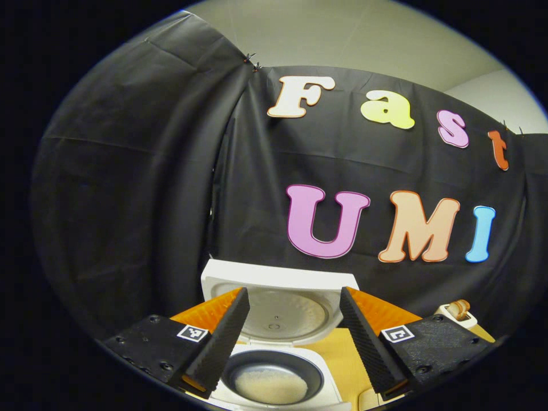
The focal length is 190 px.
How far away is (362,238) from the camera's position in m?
0.563

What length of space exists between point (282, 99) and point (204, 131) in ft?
1.201

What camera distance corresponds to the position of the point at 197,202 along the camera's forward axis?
0.608m

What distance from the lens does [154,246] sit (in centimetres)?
48.4

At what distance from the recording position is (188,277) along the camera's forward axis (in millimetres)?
580

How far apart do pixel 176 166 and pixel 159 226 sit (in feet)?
0.727

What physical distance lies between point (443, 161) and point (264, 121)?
741mm

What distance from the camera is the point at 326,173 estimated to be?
60.2cm

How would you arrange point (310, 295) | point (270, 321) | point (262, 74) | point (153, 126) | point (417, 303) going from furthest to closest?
1. point (262, 74)
2. point (417, 303)
3. point (153, 126)
4. point (270, 321)
5. point (310, 295)

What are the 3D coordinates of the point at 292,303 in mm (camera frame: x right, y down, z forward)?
(21, 151, 215)

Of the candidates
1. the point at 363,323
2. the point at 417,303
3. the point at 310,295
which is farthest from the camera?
the point at 417,303

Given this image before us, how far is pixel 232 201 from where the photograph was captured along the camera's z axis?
0.647 metres

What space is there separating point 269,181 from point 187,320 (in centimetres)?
60.6

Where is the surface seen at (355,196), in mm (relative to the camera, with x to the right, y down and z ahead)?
(272, -35, 564)

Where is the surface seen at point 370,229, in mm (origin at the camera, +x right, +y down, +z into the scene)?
(326, 94, 551)

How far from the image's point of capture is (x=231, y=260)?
2.123ft

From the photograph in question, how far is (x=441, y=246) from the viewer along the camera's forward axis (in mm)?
444

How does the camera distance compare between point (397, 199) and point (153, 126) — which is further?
point (397, 199)

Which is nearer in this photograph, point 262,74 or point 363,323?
point 363,323

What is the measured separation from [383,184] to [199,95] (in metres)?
0.738

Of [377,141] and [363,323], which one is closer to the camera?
[363,323]

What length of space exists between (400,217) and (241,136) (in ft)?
2.200

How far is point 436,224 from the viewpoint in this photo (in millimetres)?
453
